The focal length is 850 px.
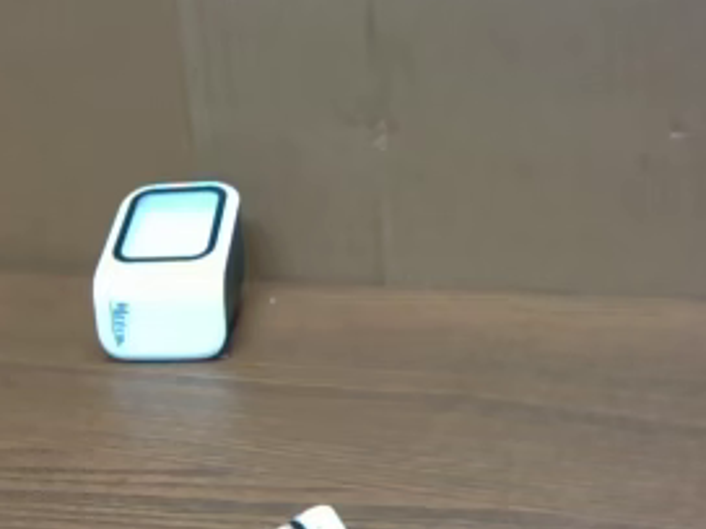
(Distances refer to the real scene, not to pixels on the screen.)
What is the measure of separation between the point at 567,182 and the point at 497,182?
0.151 feet

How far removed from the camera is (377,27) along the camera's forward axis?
59.0 centimetres

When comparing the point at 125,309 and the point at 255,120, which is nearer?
the point at 125,309

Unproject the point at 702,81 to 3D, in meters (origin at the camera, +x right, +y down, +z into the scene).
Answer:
(0.211, -0.111, 0.553)

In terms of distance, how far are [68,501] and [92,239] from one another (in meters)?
0.355

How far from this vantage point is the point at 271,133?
64.0 cm

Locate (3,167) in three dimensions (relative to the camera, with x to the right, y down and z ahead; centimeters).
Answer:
(-31.1, -8.7, 72.6)

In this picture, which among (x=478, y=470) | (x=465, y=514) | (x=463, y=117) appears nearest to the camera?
(x=465, y=514)

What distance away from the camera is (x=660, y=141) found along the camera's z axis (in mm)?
571

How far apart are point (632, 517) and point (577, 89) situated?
291 millimetres

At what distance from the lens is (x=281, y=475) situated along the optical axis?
428 mm

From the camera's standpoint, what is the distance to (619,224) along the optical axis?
59.7cm

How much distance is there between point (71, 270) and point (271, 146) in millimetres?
225

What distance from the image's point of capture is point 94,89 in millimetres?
669

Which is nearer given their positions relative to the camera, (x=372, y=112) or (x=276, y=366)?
(x=276, y=366)

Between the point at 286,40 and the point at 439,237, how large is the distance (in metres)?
0.180

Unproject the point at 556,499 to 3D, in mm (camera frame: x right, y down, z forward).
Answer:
(95, 111, 404)

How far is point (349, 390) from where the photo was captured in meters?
0.507

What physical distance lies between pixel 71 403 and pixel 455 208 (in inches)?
11.86

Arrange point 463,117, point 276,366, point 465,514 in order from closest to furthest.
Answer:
point 465,514 → point 276,366 → point 463,117

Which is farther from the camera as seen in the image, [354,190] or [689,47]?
[354,190]

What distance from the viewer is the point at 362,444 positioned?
452mm

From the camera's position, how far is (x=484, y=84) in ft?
1.922
